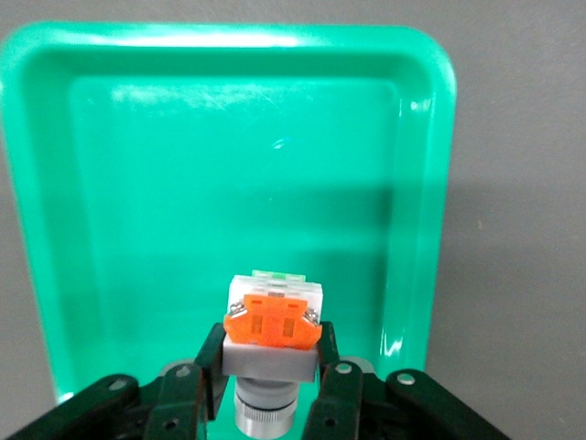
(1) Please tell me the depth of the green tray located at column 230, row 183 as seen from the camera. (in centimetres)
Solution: roughly 24.4 centimetres
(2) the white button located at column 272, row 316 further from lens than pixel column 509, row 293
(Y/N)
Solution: N
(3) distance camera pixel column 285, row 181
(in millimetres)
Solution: roughly 244 millimetres
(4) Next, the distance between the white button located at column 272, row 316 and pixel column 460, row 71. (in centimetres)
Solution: roughly 20.0 centimetres
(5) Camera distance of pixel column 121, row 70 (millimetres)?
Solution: roughly 220 millimetres
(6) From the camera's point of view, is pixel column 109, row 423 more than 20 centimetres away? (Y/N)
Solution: N
